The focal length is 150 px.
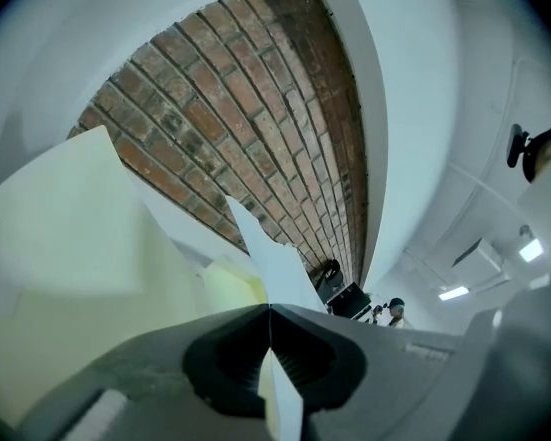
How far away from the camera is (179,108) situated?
0.821 feet

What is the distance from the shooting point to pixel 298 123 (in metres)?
0.41

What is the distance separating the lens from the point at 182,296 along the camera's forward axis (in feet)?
0.62

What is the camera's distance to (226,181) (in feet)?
1.33

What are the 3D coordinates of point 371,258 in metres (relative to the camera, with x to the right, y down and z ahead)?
(0.911, 0.351, 1.291)

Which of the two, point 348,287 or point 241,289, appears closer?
point 241,289

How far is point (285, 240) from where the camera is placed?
0.69 meters

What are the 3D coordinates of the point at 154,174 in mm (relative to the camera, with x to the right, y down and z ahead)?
(-290, -115, 295)

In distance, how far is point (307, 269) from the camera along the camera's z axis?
3.247ft

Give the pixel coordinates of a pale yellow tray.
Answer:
[72, 267]

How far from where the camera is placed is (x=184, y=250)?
10.71 inches

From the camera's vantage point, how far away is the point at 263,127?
1.215 ft

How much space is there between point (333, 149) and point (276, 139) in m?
0.25

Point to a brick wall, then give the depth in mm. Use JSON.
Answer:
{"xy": [242, 118], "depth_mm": 332}

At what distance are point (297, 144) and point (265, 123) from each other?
0.13 metres

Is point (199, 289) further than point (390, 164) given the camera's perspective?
No

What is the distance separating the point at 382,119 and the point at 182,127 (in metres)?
0.58

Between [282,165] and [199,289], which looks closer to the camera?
[199,289]

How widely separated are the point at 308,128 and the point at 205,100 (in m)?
0.31
